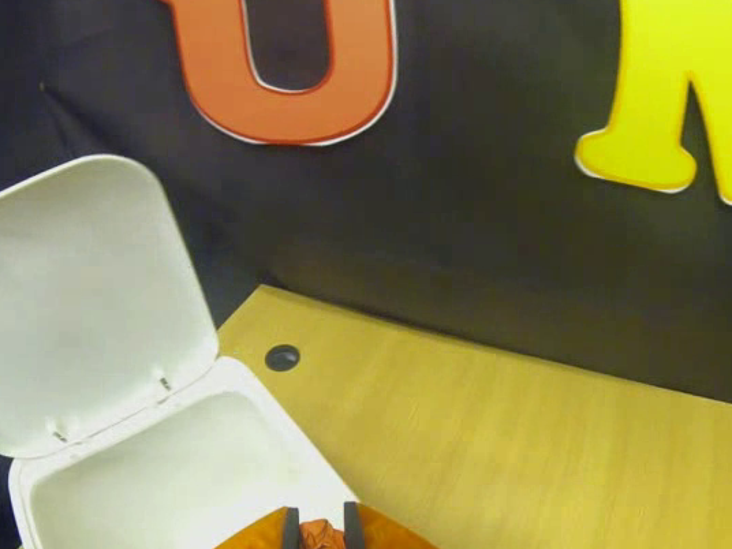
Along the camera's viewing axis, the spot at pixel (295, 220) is 573 millimeters out.
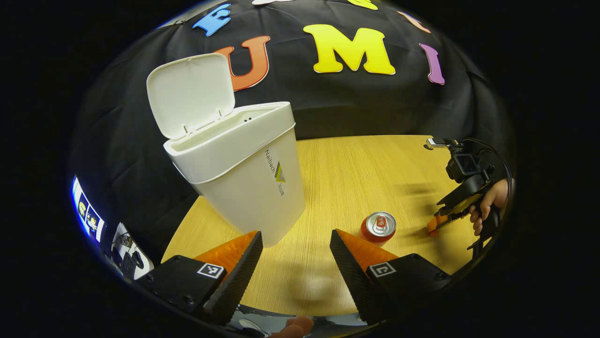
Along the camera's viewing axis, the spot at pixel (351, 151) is 561 millimeters out.
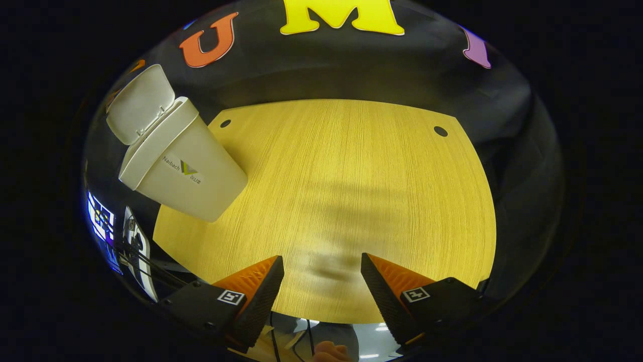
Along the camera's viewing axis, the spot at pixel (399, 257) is 267 millimeters out.
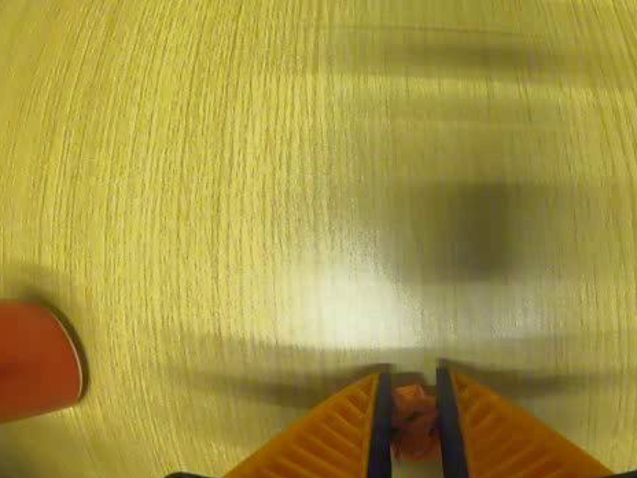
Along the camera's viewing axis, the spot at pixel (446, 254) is 154 millimeters out.
